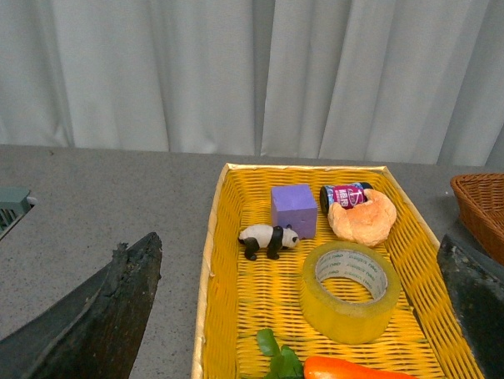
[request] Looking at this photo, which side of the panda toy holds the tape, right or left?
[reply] Right
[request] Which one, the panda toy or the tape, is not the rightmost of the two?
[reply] The panda toy
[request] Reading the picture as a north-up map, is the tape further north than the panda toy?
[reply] No
